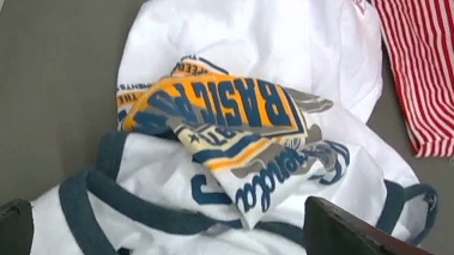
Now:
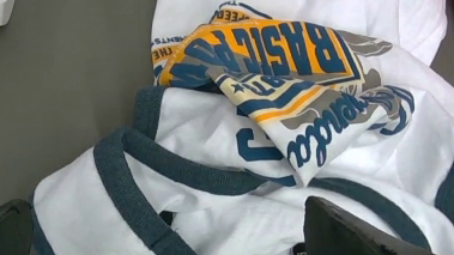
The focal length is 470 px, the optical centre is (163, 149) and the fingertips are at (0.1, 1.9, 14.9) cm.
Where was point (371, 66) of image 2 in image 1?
[314, 122]
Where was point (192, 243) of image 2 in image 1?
out of view
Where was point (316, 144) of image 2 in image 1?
[261, 192]
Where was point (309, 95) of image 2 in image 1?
[257, 147]
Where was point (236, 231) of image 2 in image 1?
out of view
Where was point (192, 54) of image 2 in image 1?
[154, 104]
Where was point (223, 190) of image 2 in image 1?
[177, 230]
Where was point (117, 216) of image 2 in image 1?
[78, 251]
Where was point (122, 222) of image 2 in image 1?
out of view
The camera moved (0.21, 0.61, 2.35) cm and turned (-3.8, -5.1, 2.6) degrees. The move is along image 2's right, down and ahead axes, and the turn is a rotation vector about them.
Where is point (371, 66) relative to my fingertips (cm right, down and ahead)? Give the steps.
Match in image 1: (314, 122)
Lens distortion: small
With the camera's turn undone = (314, 122) rotated by (3.8, 5.1, -2.6) degrees = (361, 81)
Parallax in y = 81 - 66 = 15 px
Pixels from centre = 81 - 149 = -68 px
Depth = (focal length · move down - pixels from centre · move ahead) / parallax = (470 · 0.61 - (-68) · 2.35) / 15 = (286.7 - (-159.8)) / 15 = 446.5 / 15 = 29.8 cm
Right of the camera ≈ 13.4 cm
Down from the camera ≈ -5.3 cm
Offset = (right, down, depth) - fingertips = (13.4, -5.3, 29.8) - (0.1, 1.9, 14.9) = (13.3, -7.2, 14.9) cm
Between the fingers? no
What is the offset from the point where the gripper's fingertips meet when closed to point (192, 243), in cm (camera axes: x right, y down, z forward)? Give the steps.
Match in image 1: out of view, so can't triangulate
Estimated depth ≈ 26.0 cm
Right of the camera = (x - centre x) · depth / focal length = (192 - 163) · 26.0 / 470 = 1.6 cm
Down from the camera = (y - centre y) · depth / focal length = (243 - 149) · 26.0 / 470 = 5.2 cm
Offset = (right, down, depth) - fingertips = (1.6, 5.2, 26.0) - (0.1, 1.9, 14.9) = (1.5, 3.3, 11.1) cm
Between the fingers? no
